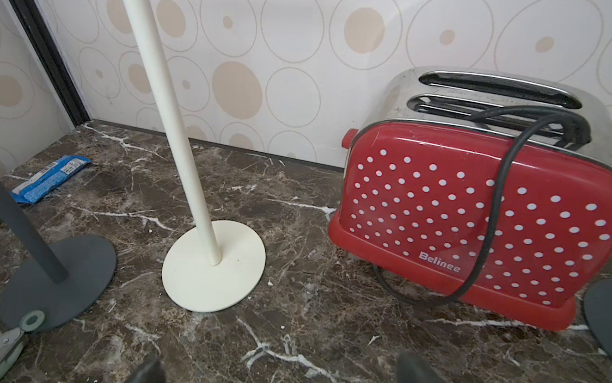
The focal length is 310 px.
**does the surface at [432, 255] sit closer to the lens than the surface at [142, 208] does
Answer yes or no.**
yes

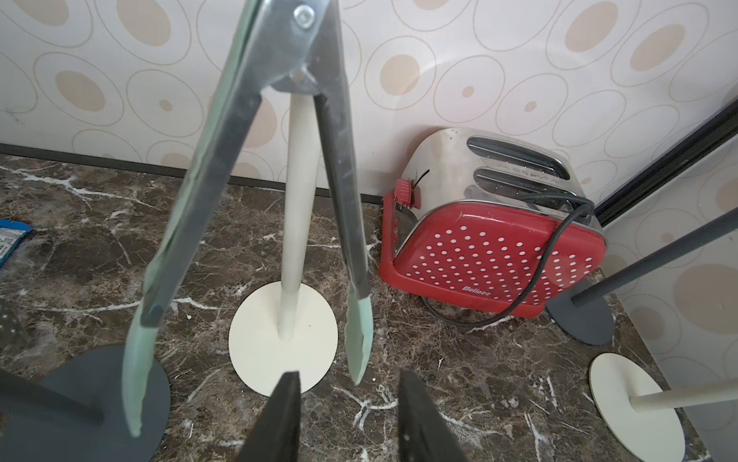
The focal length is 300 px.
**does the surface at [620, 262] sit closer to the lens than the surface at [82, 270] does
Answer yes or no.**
no

